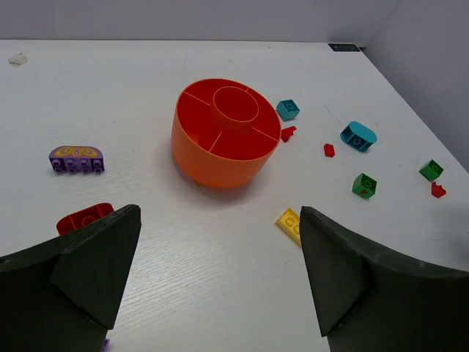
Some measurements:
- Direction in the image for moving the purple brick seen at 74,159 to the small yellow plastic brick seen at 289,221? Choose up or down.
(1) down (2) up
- 1
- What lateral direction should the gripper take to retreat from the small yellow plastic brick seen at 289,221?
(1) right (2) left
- 2
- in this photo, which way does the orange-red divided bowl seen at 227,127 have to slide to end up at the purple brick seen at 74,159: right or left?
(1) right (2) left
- 2
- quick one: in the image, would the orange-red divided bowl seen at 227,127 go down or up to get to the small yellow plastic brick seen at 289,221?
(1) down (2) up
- 1
